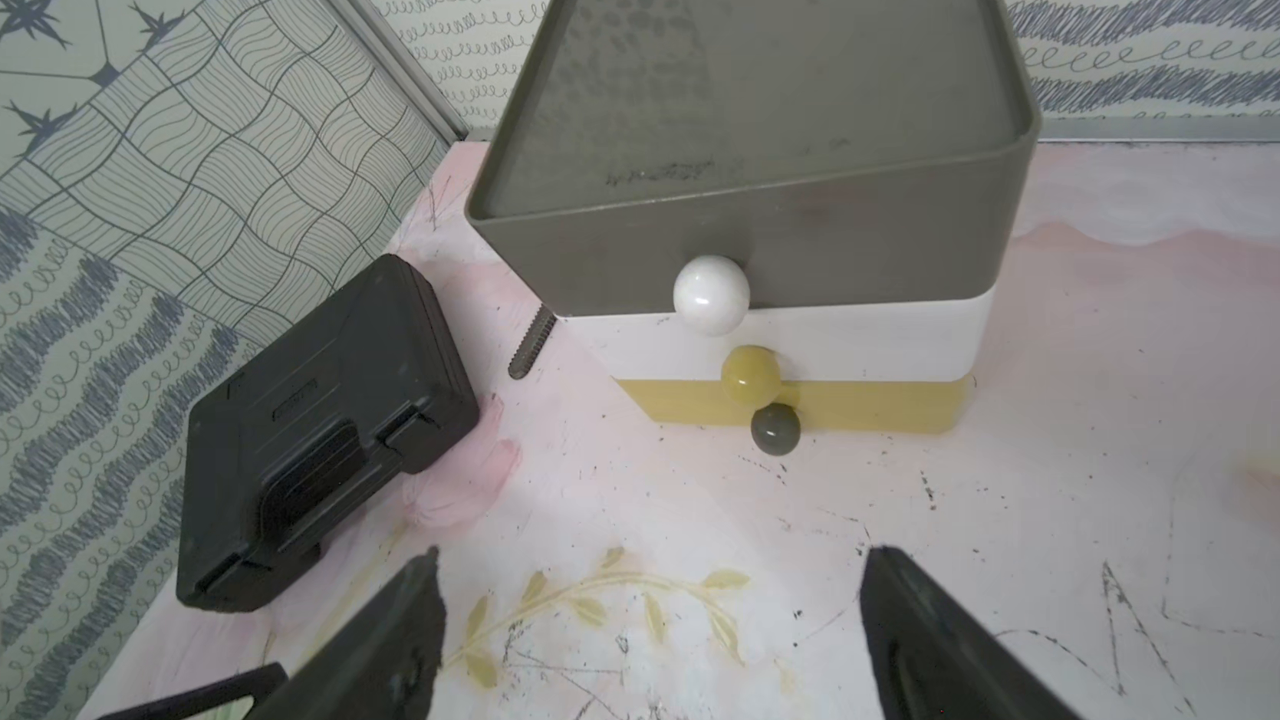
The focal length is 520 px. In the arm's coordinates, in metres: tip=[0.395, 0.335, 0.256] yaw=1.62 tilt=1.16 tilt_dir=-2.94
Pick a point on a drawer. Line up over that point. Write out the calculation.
Drawer: at (756, 218)
Going straight down, the gripper lands at: (802, 671)
Offset right in the picture ≈ 0.027 m (measured in the arm's xy plane; from this camera angle, the point appears left of the landing spot)
Offset up in the picture ≈ 0.105 m
Picture right, in the arm's axes = (cos(yaw), sin(yaw)) = (cos(1.62), sin(1.62)) = (-0.049, 0.999)
Picture up, in the arm's axes = (-sin(yaw), cos(yaw)) = (-0.999, -0.049)
Move = offset right × picture right + offset up × picture up = 0.027 × (-0.049, 0.999) + 0.105 × (-0.999, -0.049) = (-0.106, 0.022) m
New position = tip + move = (0.395, 0.335) + (-0.106, 0.022) = (0.289, 0.357) m
Distance to move = √((-0.106)² + 0.022²) = 0.108 m
Lined up to begin with (within 0.02 m)? 0.108 ≥ 0.02, so no
